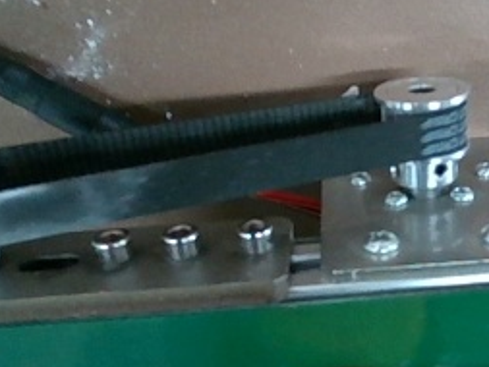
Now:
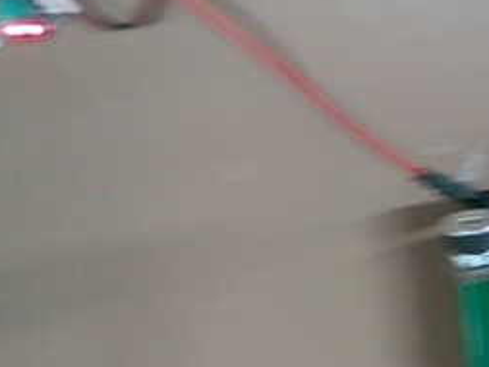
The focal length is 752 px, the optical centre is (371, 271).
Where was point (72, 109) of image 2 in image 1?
out of view
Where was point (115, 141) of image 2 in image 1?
out of view
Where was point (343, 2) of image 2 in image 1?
out of view
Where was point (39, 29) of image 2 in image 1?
out of view
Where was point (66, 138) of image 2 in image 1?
out of view
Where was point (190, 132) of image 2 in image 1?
out of view
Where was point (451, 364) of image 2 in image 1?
out of view
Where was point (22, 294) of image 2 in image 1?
out of view
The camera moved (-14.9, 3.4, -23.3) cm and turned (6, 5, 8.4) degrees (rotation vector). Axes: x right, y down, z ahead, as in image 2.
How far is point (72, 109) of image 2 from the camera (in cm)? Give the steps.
Same point in image 1: out of view, so can't triangulate
Estimated depth ≈ 35.8 cm
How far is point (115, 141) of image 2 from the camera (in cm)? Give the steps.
Same point in image 1: out of view, so can't triangulate
Estimated depth ≈ 36.9 cm
